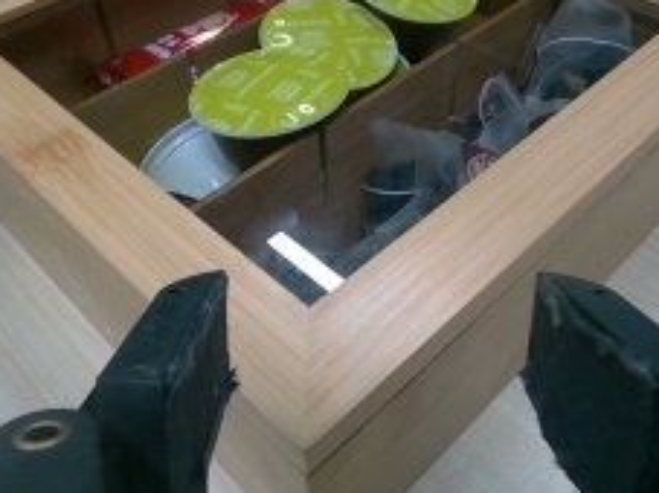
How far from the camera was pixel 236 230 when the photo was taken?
7.67 inches

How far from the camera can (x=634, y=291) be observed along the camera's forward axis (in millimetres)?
246

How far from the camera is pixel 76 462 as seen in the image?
0.195 feet

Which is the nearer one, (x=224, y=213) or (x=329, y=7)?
(x=224, y=213)

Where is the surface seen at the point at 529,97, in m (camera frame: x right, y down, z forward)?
(0.073, -0.054, 0.232)

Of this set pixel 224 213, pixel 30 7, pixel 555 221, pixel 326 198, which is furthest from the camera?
pixel 30 7

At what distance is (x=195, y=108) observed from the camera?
207 mm

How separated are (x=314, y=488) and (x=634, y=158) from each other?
0.404 ft

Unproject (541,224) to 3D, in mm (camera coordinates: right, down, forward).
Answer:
(51, -5, 153)

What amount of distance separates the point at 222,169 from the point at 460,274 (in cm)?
11.4

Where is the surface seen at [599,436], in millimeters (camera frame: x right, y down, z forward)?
(33, 24, 77)

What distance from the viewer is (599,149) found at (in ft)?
0.563

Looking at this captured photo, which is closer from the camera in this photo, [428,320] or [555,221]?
[428,320]

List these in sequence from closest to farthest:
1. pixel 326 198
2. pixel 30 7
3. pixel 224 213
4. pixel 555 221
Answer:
pixel 555 221, pixel 224 213, pixel 326 198, pixel 30 7

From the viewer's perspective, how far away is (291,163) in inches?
7.76

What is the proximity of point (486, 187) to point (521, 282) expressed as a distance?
0.026 meters

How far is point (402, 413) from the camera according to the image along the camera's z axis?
147 millimetres

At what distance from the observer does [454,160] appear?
0.187 m

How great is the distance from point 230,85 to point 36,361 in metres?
0.126

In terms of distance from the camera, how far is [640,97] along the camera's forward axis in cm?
18.7

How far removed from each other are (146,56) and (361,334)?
0.624 ft

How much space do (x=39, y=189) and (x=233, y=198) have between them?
5.3 centimetres

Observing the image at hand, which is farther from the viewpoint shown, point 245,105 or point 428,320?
point 245,105
